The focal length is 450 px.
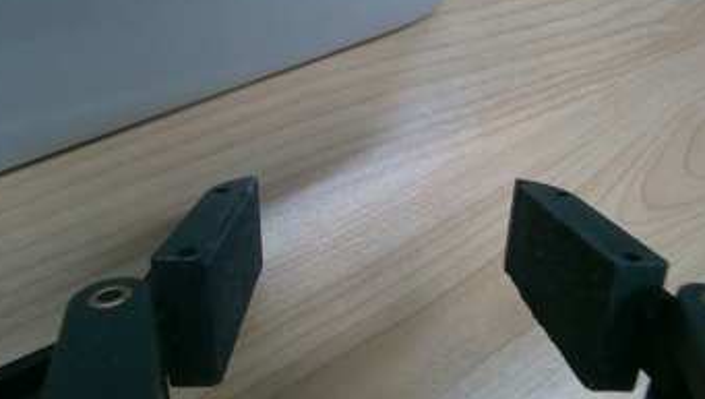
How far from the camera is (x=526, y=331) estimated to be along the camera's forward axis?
127mm

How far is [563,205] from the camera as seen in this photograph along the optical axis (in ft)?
0.284

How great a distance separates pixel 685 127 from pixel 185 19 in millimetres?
192

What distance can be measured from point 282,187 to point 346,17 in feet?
0.184

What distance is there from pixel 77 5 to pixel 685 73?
233mm

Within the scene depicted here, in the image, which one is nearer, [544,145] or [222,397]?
[222,397]

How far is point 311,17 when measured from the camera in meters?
0.125

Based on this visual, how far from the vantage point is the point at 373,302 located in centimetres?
11.9

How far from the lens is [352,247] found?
4.91 inches

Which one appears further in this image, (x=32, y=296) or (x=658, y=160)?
(x=658, y=160)

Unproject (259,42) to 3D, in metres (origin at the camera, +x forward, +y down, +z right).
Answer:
(0.121, -0.043, -0.025)

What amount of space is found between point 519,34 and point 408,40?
5.2 cm

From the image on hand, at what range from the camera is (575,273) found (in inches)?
3.06

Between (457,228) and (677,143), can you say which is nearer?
(457,228)

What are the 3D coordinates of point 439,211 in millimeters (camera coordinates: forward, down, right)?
(137, 4, 26)

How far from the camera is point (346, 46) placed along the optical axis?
0.500 feet

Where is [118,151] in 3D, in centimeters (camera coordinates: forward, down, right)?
(12.0, -1.3, -6.4)

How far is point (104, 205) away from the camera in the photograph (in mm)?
113

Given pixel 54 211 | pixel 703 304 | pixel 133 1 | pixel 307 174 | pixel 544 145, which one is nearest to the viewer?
pixel 703 304

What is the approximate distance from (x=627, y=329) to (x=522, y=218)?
0.101 feet

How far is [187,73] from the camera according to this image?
0.376 feet

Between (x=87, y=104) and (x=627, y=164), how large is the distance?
17.5 cm

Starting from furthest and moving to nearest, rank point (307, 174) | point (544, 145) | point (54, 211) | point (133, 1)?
1. point (544, 145)
2. point (307, 174)
3. point (54, 211)
4. point (133, 1)
